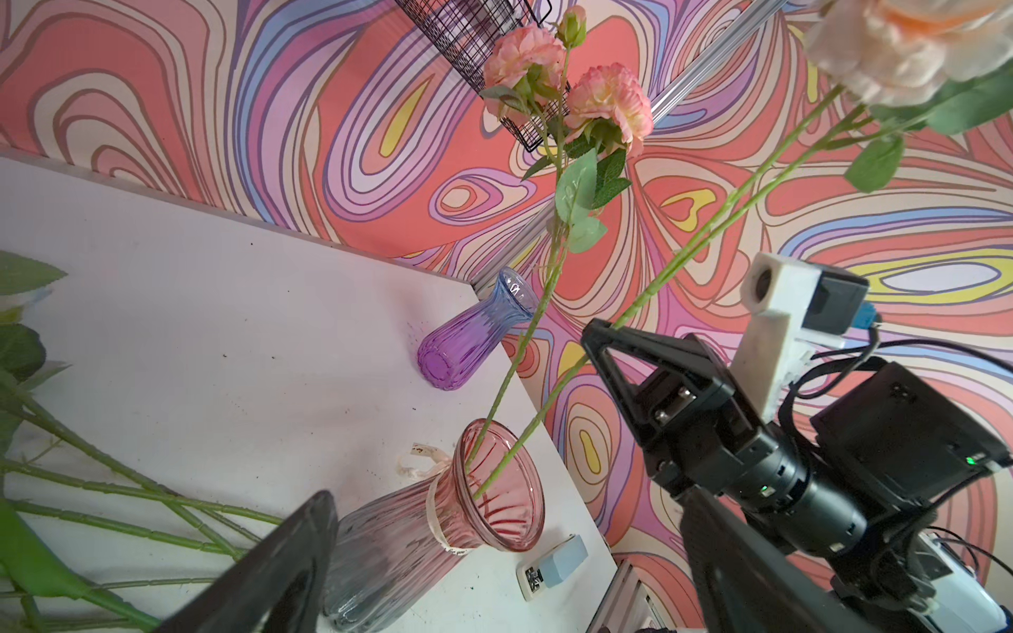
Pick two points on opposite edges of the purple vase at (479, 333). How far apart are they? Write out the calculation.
True span: about 7.9 cm
Edges: (460, 313), (493, 348)
Span in the image = sqrt((493 - 460)^2 + (348 - 313)^2) = 48 px
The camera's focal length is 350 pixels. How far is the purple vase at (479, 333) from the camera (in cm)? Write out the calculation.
Distance from the camera = focal length * true span / span in the image = 350 * 7.9 / 48 = 57.6 cm
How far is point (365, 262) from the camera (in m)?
0.691
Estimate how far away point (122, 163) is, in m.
0.434
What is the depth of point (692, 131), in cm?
79.6
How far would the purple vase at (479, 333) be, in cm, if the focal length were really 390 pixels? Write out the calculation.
Distance from the camera = focal length * true span / span in the image = 390 * 7.9 / 48 = 64.2 cm
